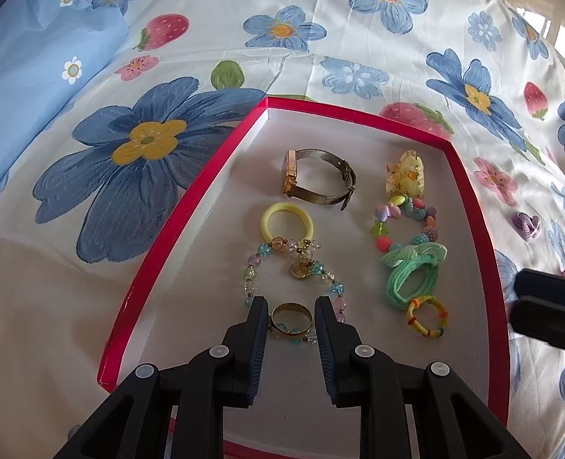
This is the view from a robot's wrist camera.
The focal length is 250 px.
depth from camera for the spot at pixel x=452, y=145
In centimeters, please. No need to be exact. Roughly 21 cm.
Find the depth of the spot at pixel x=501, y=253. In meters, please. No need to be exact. About 0.16 m.
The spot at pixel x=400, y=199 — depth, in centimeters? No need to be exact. Close to 18 cm.
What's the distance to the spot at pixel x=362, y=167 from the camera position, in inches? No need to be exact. The spot at pixel x=362, y=167 sits about 8 in away.
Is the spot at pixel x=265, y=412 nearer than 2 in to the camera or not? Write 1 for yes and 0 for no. 0
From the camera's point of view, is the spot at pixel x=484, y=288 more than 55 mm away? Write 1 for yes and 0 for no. 1
